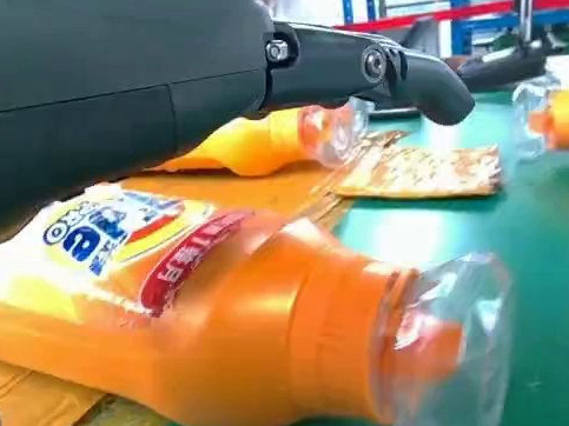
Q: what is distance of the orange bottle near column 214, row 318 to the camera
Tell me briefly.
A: The orange bottle near column 214, row 318 lies at roughly 14.7 centimetres from the camera.
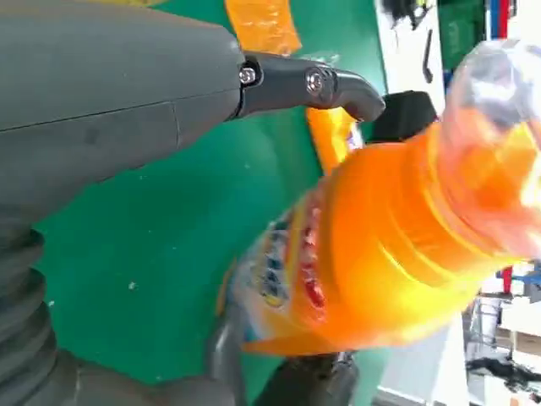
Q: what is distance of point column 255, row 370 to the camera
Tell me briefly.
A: Point column 255, row 370 lies at roughly 44.8 centimetres from the camera.
